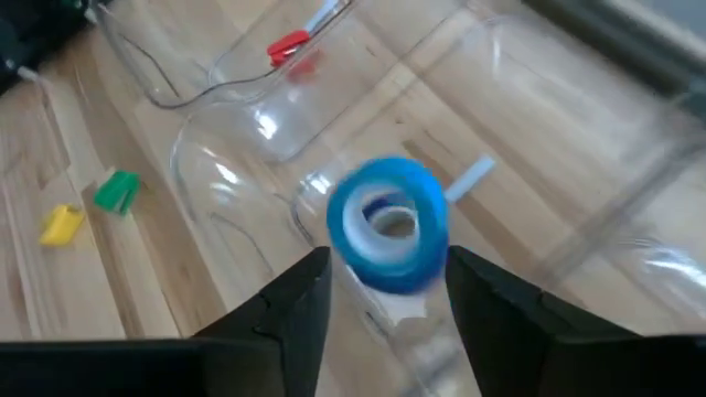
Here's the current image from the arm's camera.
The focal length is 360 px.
you're the gripper. is the blue tape roll near x=388, y=224 less than 3 inches from your fingertips?
=> No
